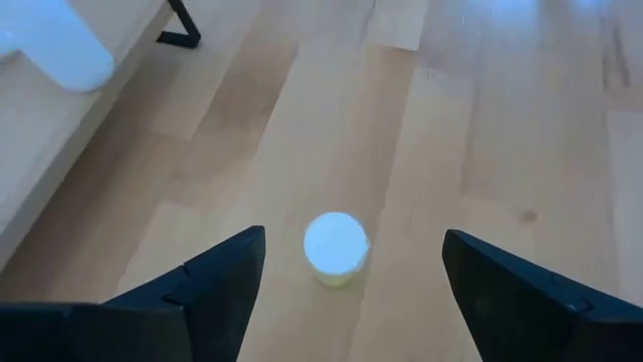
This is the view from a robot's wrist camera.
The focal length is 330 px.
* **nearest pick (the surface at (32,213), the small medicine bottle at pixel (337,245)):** The small medicine bottle at pixel (337,245).
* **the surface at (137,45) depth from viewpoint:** 0.21 meters.
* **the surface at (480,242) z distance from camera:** 0.09 meters.
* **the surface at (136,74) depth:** 0.25 meters.
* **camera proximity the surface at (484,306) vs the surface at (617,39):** The surface at (484,306).
